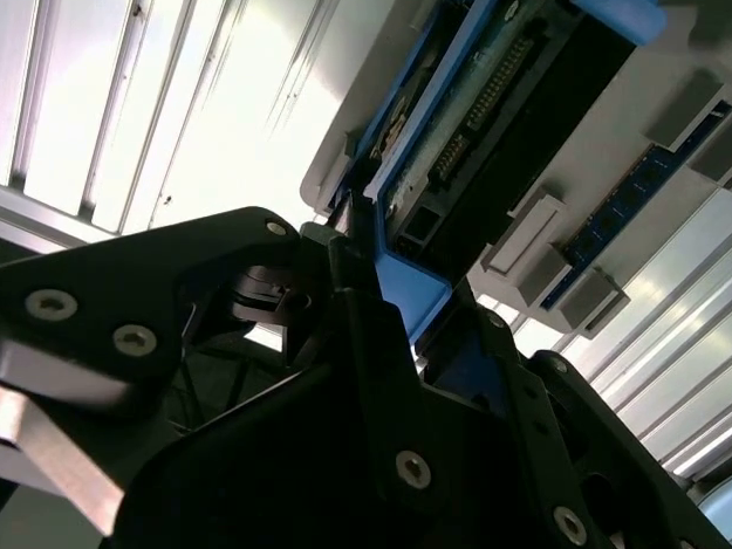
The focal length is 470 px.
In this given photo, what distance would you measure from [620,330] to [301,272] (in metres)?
0.291

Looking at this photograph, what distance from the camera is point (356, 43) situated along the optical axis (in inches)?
9.15

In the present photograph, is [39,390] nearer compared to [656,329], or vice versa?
[39,390]

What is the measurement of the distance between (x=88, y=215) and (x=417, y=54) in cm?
21.5

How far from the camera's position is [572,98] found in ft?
0.316

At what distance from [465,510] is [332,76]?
22.2 centimetres

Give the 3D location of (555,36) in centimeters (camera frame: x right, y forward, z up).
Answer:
(3.8, 9.3, 4.8)

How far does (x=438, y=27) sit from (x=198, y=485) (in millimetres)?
206

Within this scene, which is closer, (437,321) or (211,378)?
(437,321)

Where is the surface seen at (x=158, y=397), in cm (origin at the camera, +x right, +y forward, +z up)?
(-2.9, 6.5, -1.7)

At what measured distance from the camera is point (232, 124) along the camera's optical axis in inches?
9.96

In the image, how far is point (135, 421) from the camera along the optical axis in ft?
0.212

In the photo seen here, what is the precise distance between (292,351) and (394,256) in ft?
0.109

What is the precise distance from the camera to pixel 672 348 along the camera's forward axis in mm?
330

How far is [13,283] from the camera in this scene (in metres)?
0.064

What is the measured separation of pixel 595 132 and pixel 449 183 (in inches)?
7.01

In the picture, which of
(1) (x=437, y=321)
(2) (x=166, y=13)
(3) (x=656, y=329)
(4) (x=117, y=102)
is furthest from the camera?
(3) (x=656, y=329)

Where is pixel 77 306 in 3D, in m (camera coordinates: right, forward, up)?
(-0.041, 0.066, -0.005)

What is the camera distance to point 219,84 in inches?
9.54

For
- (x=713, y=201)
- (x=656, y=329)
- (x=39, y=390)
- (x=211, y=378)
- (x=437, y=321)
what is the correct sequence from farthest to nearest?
(x=211, y=378), (x=656, y=329), (x=713, y=201), (x=437, y=321), (x=39, y=390)

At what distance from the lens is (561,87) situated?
95 millimetres

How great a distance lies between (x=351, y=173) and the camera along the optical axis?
0.705 feet
